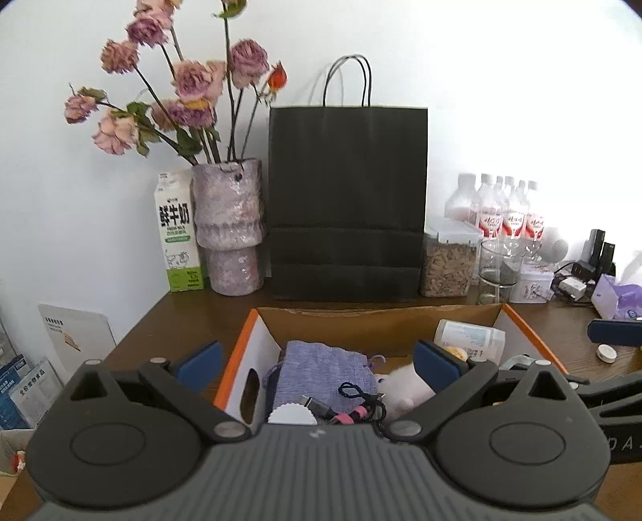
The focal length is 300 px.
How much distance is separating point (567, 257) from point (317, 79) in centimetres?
71.9

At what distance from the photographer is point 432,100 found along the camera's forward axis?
0.480m

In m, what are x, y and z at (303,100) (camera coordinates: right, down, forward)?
(-0.027, -0.316, 0.500)

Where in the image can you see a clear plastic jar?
(469, 344)

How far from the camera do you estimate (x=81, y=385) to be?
0.214 feet

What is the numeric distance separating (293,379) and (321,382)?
0.026m

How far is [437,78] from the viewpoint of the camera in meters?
0.460

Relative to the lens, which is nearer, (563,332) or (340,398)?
(340,398)

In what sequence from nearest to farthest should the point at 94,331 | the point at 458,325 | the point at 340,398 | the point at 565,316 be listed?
1. the point at 340,398
2. the point at 458,325
3. the point at 565,316
4. the point at 94,331

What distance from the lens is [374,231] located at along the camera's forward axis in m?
0.475

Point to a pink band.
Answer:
(346, 420)

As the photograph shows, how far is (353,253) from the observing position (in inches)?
19.40

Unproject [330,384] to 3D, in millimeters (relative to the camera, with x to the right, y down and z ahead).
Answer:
(11, 110, 268)

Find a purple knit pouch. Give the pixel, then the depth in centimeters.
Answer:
(325,370), 28.5 centimeters

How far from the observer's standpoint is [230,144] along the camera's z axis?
430mm

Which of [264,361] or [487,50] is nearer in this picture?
[264,361]

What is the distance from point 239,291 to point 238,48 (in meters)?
0.409

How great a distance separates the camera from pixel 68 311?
2.452ft

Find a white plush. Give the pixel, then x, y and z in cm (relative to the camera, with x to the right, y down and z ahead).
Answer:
(405, 391), at (8.1, 11.4, 25.3)

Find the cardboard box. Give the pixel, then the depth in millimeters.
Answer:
(237, 360), 266 millimeters

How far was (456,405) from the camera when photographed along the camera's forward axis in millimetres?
66

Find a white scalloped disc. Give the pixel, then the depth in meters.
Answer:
(290, 414), 0.223 meters

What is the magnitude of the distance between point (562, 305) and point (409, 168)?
421 mm
